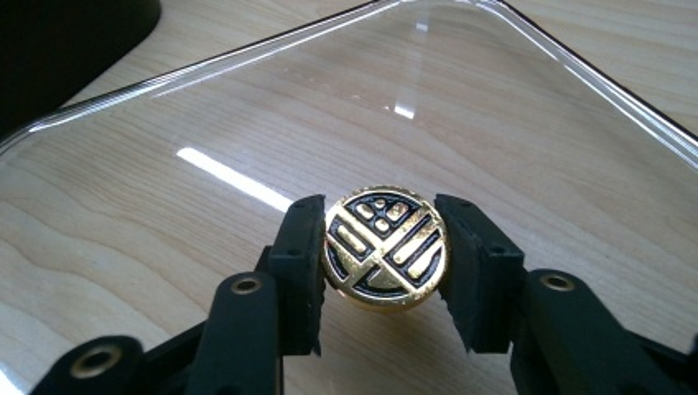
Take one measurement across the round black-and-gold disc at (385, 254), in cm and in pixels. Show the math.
Real size ~ 3.1 cm
Opposite edges: (385, 186), (385, 311)
Size in pixels = 311 - 186 = 125 px
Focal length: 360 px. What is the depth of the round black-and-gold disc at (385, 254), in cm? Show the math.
Distance from the camera = focal length * real size / size in pixels = 360 * 3.1 / 125 = 8.9 cm
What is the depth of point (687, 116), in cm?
15.3
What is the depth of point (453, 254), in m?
0.085
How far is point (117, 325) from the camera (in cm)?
12.7
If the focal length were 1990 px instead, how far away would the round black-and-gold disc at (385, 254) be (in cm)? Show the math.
Distance from the camera = focal length * real size / size in pixels = 1990 * 3.1 / 125 = 49.4 cm
